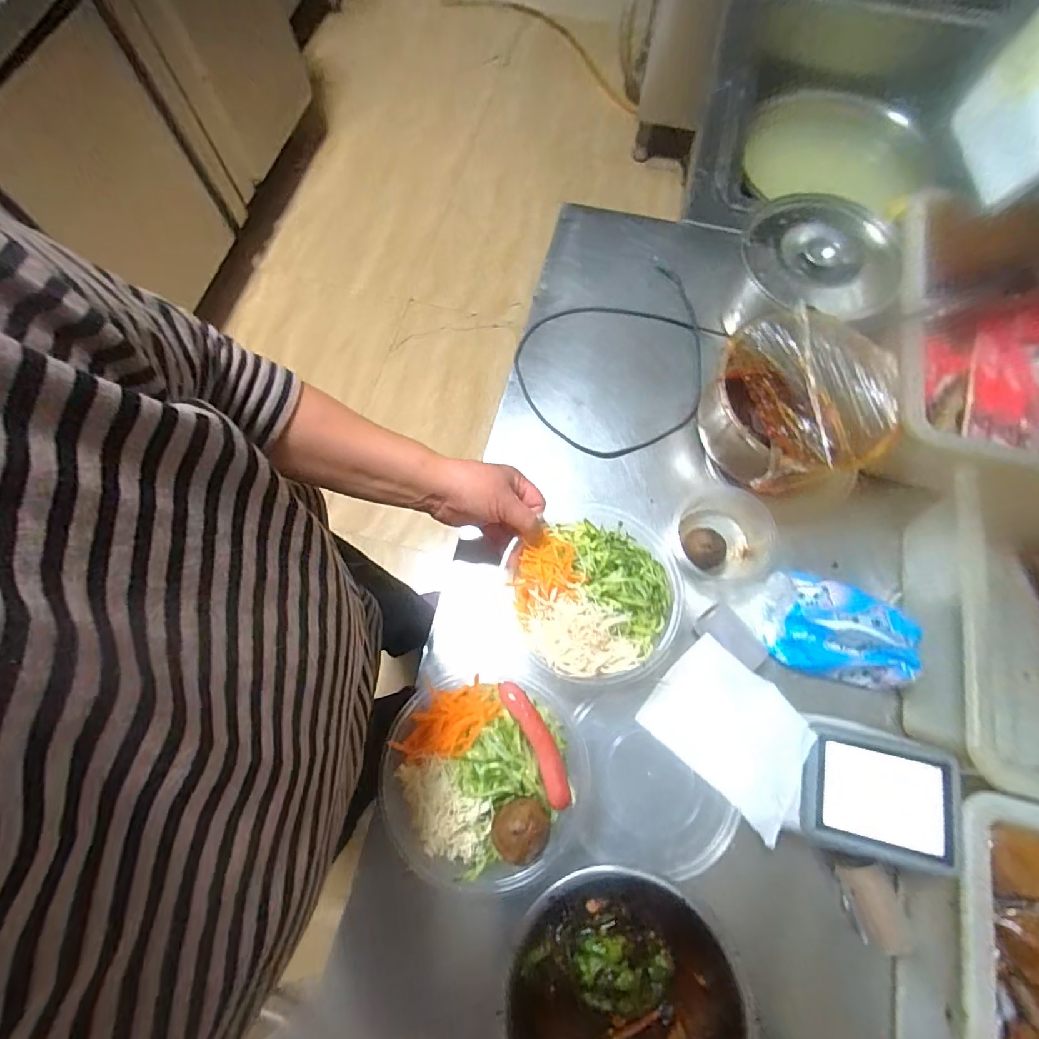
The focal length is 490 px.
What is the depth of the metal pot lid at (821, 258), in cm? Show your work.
Edges: (743, 258), (901, 258)
True size ≈ 17.2 cm
Size in pixels = 901 − 743 = 158 px
Distance from the camera = focal length × true size ÷ size in pixels = 490 × 17.2 ÷ 158 = 53.3 cm
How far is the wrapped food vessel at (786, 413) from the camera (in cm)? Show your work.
Edges: (698, 403), (899, 402)
True size ≈ 21.3 cm
Size in pixels = √((899 − 698)² + (403 − 402)²) = 201 px
Distance from the camera = focal length × true size ÷ size in pixels = 490 × 21.3 ÷ 201 = 51.9 cm
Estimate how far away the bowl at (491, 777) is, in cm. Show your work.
Edges: (484, 682), (484, 894)
True size ≈ 18.1 cm
Size in pixels = 894 − 682 = 212 px
Distance from the camera = focal length × true size ÷ size in pixels = 490 × 18.1 ÷ 212 = 41.8 cm
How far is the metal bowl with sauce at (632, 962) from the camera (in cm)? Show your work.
Edges: (504, 1003), (750, 1005)
True size ≈ 18.8 cm
Size in pixels = √((750 − 504)² + (1005 − 1003)²) = 246 px
Distance from the camera = focal length × true size ÷ size in pixels = 490 × 18.8 ÷ 246 = 37.4 cm
